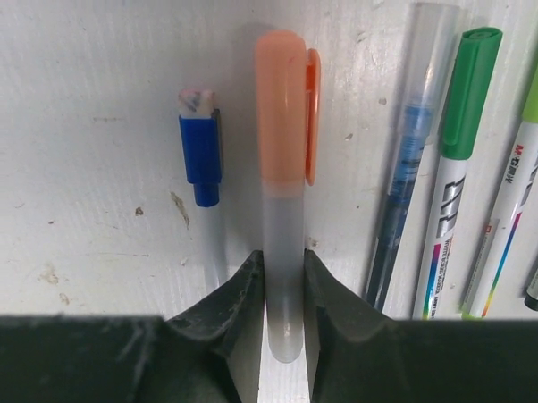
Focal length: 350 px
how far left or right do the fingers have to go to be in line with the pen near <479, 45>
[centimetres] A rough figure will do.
right: 6 centimetres
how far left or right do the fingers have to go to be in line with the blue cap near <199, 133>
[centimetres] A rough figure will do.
left: 3 centimetres
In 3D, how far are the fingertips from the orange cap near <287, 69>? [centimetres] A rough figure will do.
8 centimetres
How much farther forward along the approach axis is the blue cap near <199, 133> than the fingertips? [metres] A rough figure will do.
0.01 metres
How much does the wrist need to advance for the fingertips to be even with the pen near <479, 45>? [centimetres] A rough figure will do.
3 centimetres
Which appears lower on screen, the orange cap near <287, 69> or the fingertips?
the fingertips
